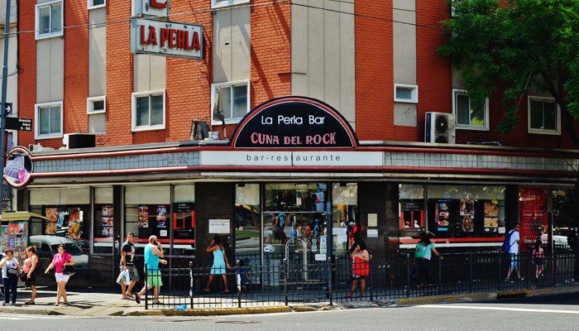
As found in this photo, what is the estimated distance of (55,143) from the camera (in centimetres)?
2933

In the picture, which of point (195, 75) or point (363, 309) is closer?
point (363, 309)

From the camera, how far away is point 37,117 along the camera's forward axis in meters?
30.0

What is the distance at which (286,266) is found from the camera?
21328mm

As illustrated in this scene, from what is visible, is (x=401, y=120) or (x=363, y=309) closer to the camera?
(x=363, y=309)

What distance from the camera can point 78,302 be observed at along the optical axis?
76.8 ft

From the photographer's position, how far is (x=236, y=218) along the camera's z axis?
25359mm

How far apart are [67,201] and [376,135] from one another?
1076 cm

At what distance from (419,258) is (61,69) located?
530 inches

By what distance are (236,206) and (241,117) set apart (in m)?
2.62

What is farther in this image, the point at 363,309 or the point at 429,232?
the point at 429,232

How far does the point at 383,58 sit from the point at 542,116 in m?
6.69

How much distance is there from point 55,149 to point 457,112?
1311cm

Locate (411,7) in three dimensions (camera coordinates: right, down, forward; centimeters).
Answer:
(364, -470, 2612)

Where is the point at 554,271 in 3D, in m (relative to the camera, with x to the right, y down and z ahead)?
(7.84, 3.12, 25.91)

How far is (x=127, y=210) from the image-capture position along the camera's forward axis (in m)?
27.5

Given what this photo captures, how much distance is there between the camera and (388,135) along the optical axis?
2569 centimetres

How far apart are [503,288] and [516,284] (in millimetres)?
478

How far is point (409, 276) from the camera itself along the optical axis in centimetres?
2388

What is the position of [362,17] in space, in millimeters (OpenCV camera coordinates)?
(2118, -4272, 25328)

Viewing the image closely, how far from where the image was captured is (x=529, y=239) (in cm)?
2895
